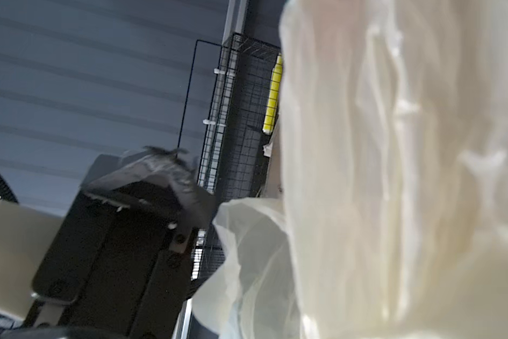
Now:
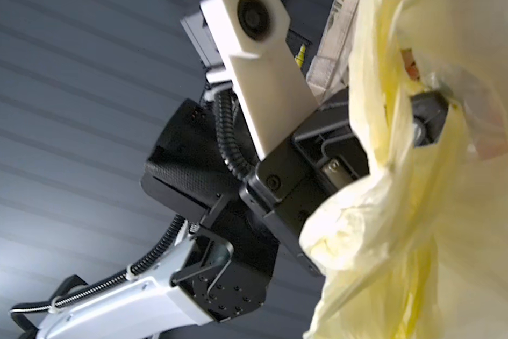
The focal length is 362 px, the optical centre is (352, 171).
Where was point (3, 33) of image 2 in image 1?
out of view
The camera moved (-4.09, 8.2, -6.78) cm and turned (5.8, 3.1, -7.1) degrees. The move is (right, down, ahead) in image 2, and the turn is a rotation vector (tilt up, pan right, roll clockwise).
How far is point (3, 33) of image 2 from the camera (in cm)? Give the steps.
Match in image 1: out of view, so can't triangulate
Depth by eye ≈ 66.7 cm
